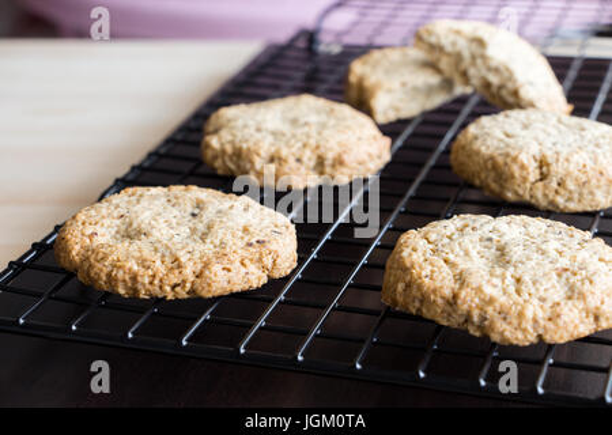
the homemade biscuit at [177, 244] measured length	0.068 m
the homemade biscuit at [177, 244] camera distance	0.361 m
